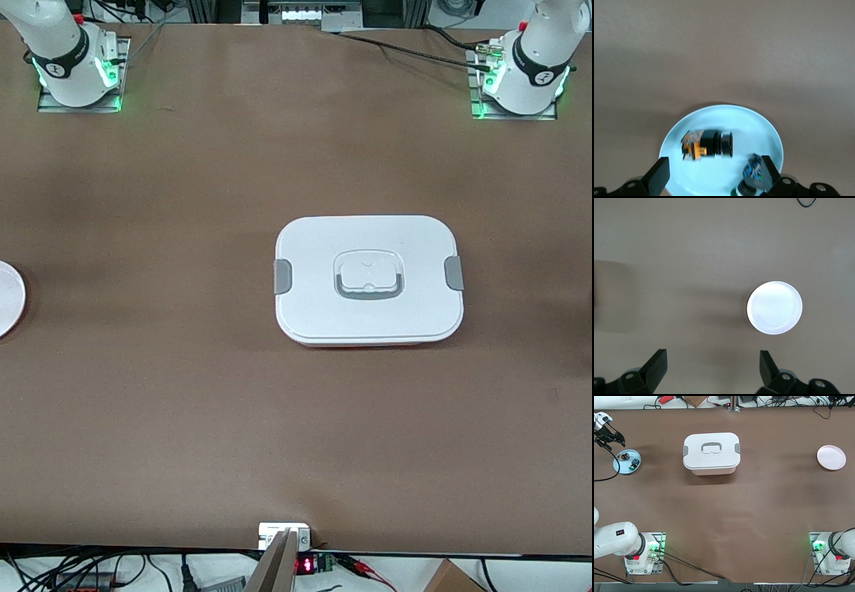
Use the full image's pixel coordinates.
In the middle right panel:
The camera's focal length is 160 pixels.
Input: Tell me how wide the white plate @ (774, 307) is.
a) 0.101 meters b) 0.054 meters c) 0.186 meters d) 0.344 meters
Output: c
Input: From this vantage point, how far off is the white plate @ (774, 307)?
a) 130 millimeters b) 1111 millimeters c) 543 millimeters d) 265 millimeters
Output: c
